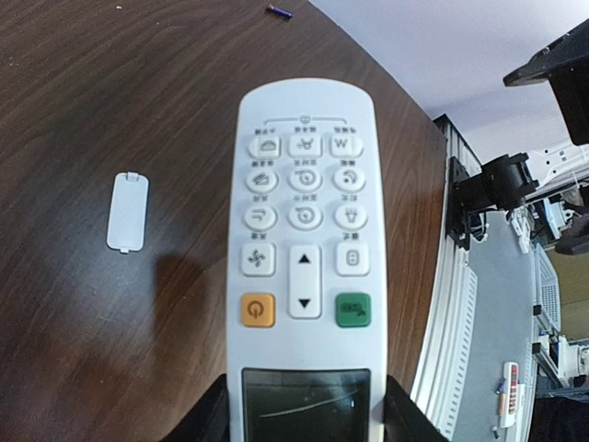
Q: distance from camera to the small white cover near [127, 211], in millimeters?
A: 210
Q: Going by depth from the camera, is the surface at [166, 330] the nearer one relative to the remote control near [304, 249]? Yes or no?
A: no
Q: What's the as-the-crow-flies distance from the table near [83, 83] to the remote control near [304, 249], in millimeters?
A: 271
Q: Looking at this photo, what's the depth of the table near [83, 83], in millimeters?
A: 210
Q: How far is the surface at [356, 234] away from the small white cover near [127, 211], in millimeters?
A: 193
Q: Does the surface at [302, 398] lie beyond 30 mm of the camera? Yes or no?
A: yes
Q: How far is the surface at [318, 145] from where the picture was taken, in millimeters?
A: 92
